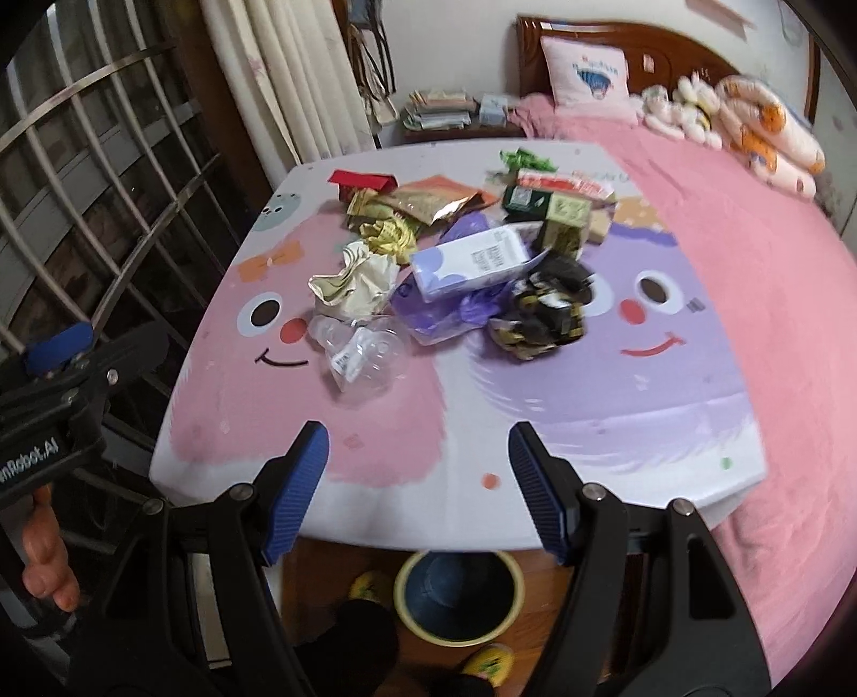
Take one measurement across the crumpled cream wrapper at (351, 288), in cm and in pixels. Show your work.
Actual size ≈ 8.9 cm
Opposite edges: (323, 314), (388, 255)
Size in pixels = √((388 − 323)² + (314 − 255)²) = 88 px
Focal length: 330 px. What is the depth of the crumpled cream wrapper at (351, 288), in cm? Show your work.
Depth = focal length × actual size / size in pixels = 330 × 8.9 / 88 = 33.4 cm
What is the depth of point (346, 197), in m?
0.48
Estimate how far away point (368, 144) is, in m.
1.02
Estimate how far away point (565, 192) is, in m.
0.38
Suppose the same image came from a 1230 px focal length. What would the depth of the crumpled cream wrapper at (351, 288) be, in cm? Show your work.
Depth = focal length × actual size / size in pixels = 1230 × 8.9 / 88 = 124.4 cm
